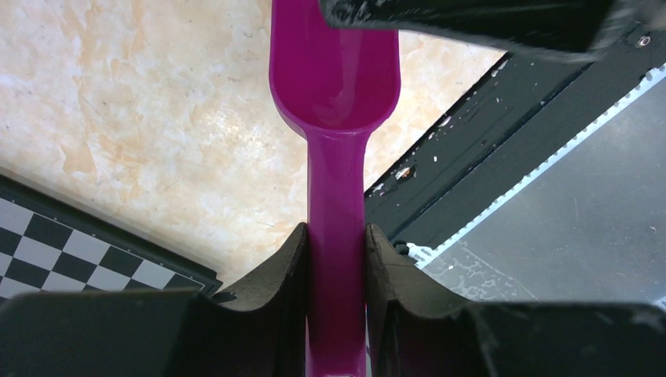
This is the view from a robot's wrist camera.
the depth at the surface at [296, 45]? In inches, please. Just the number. 5.4
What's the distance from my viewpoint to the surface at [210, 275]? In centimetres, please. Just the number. 39.1
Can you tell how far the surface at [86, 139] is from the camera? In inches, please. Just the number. 12.1
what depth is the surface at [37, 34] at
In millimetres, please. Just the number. 259
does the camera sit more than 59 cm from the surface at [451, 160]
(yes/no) no
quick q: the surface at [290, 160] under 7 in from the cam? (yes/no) no
